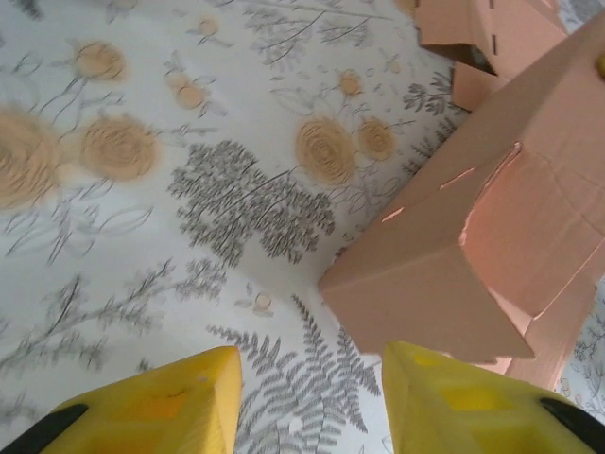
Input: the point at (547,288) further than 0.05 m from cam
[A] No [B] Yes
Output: B
